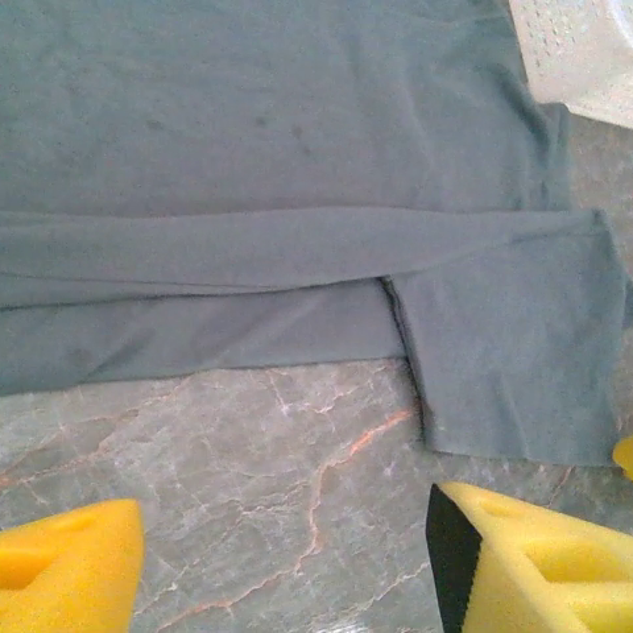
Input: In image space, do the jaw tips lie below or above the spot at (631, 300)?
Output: below
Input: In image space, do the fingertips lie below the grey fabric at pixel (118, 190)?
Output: yes
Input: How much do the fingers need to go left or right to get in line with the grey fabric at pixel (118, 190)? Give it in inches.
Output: 3.7 to the left
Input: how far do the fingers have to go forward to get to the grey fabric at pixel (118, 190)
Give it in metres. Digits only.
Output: 0.224
